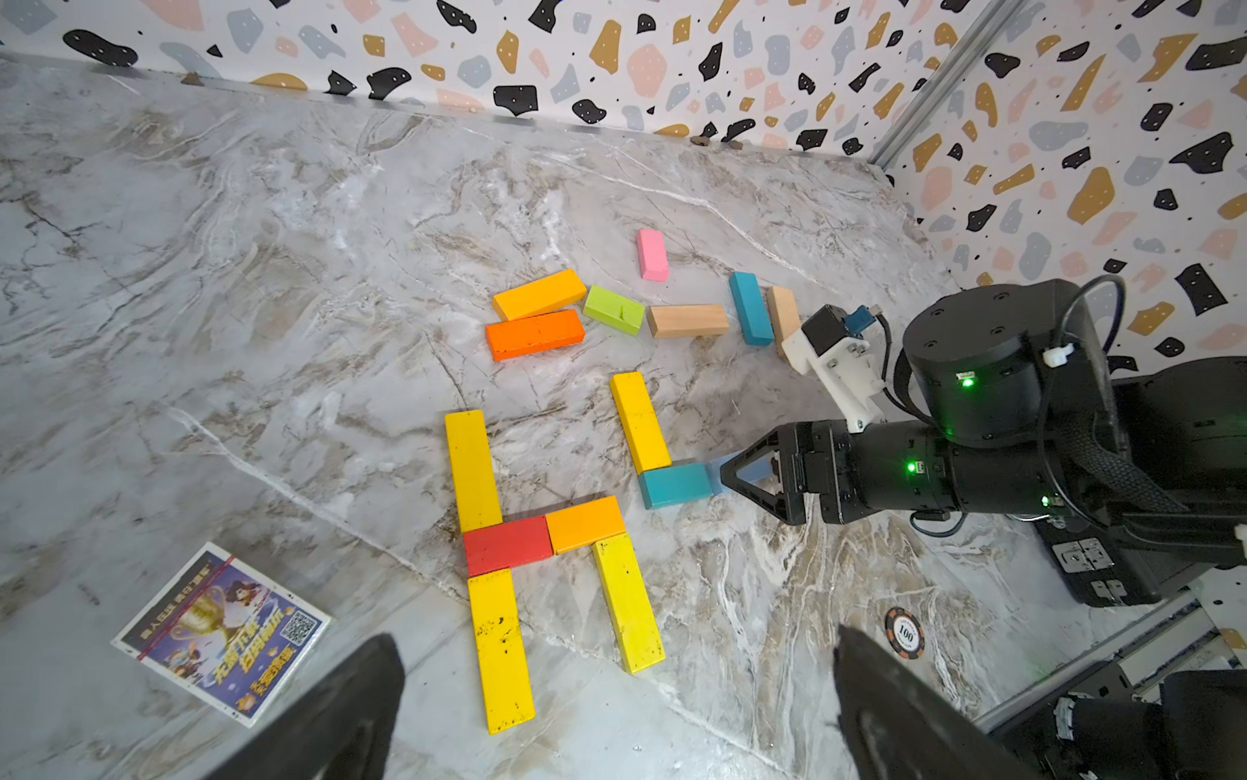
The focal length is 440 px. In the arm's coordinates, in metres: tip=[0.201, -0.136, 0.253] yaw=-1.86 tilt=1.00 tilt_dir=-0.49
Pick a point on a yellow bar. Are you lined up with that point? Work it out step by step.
Yellow bar: at (491, 589)
Going straight down, the gripper lands at: (511, 660)
Gap right in the picture ≈ -0.019 m
Gap up in the picture ≈ 0.041 m
Picture right, in the arm's axes = (cos(yaw), sin(yaw)) = (cos(-1.86), sin(-1.86)) = (-0.285, -0.958)
Picture up, in the arm's axes = (-sin(yaw), cos(yaw)) = (0.958, -0.285)
Move = gap right * picture right + gap up * picture up = -0.019 * (-0.285, -0.958) + 0.041 * (0.958, -0.285) = (0.045, 0.007) m
Goal = tip + move = (0.201, -0.136) + (0.045, 0.007) = (0.246, -0.129) m
Length of the move = sqrt(0.045^2 + 0.007^2) = 0.046 m
Lined up (within 0.02 m)? 0.046 >= 0.02, so no
